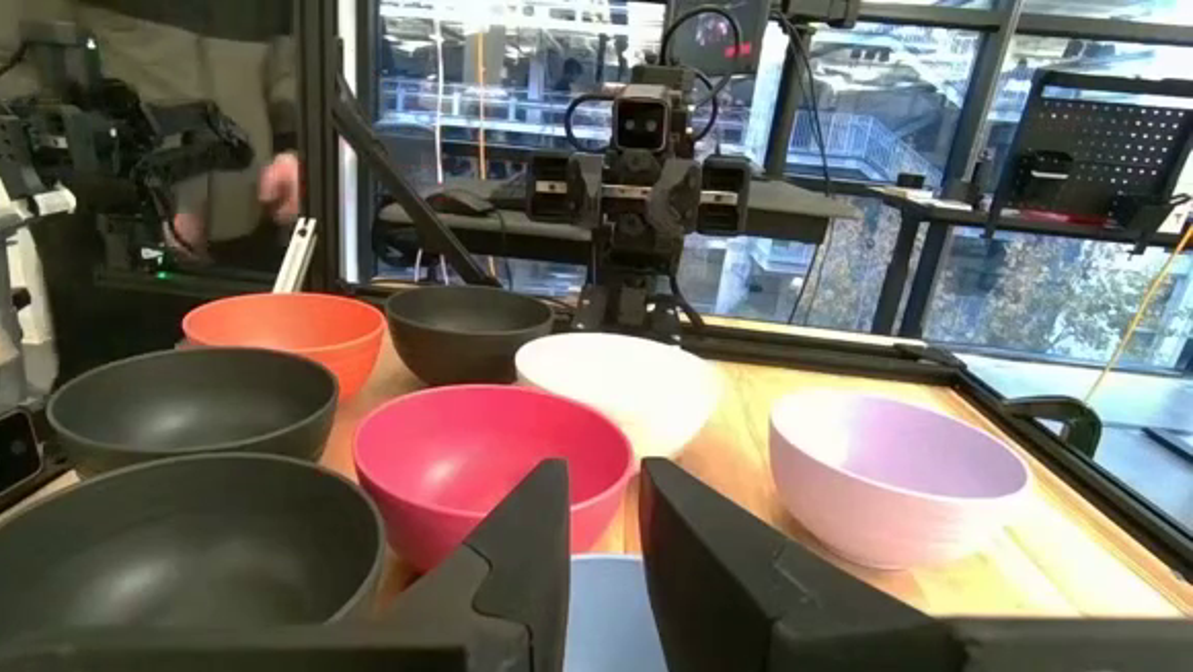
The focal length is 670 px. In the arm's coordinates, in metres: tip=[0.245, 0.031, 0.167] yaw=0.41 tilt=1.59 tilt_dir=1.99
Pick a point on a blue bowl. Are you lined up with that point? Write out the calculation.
Blue bowl: at (602, 648)
Spot straight below the gripper: below the picture
Error right in the picture ≈ 0.028 m
Error up in the picture ≈ 0.130 m
Picture right, in the arm's axes = (cos(yaw), sin(yaw)) = (cos(0.41), sin(0.41)) = (0.917, 0.399)
Picture up, in the arm's axes = (-sin(yaw), cos(yaw)) = (-0.399, 0.917)
Move = error right × picture right + error up × picture up = 0.028 × (0.917, 0.399) + 0.130 × (-0.399, 0.917) = (-0.026, 0.130) m
New position = tip + move = (0.245, 0.031) + (-0.026, 0.130) = (0.219, 0.161) m
Distance to move = √((-0.026)² + 0.130²) = 0.133 m
Lined up (within 0.02 m)? 0.133 ≥ 0.02, so no
